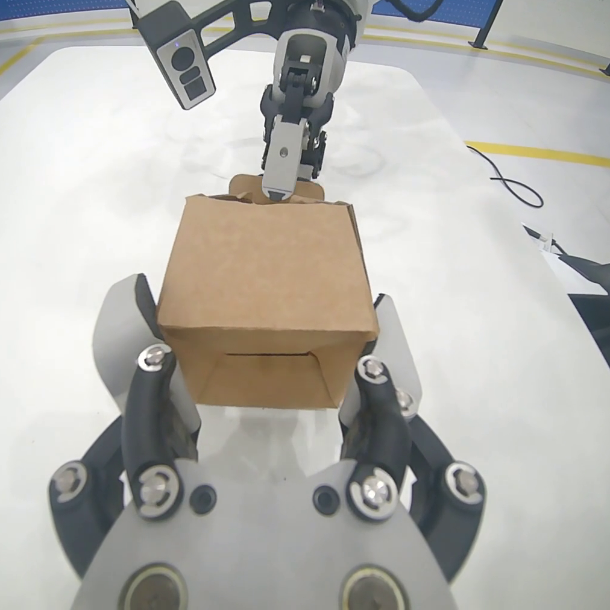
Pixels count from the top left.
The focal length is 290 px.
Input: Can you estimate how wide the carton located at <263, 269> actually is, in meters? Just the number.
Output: 0.079
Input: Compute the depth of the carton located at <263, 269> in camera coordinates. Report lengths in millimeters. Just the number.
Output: 116
